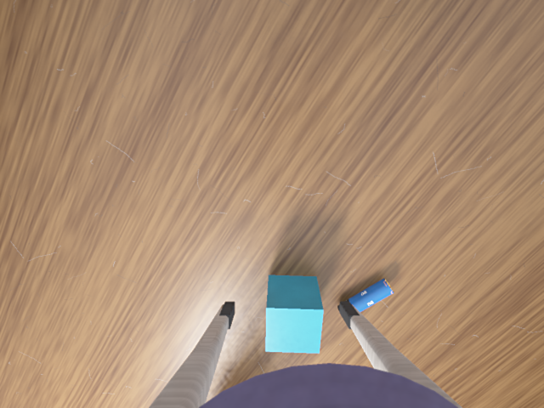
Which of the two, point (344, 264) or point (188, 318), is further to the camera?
point (188, 318)

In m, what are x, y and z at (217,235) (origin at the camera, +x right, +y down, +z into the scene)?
(-0.047, 0.027, 0.248)

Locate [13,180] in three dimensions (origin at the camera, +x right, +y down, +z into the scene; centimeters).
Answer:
(-21.3, -1.9, 23.6)

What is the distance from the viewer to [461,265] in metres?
0.253

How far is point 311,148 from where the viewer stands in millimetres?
220

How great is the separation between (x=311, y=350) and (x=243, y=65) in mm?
225

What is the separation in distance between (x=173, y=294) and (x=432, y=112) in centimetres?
26.7

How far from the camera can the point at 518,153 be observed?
0.218 m

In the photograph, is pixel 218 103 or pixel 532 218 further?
pixel 532 218

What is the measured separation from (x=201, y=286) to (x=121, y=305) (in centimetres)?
8.2

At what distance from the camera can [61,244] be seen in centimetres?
25.5

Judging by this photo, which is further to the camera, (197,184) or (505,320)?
(505,320)

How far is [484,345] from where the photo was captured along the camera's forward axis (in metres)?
0.283

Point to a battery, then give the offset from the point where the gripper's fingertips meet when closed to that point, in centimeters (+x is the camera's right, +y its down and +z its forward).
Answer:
(371, 295), offset (7.8, 2.0, 8.4)

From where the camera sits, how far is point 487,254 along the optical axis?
248mm

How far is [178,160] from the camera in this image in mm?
226

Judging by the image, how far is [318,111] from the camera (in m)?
0.211

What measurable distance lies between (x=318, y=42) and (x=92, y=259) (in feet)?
0.854

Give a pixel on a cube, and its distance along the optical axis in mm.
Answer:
(293, 314), 221 mm
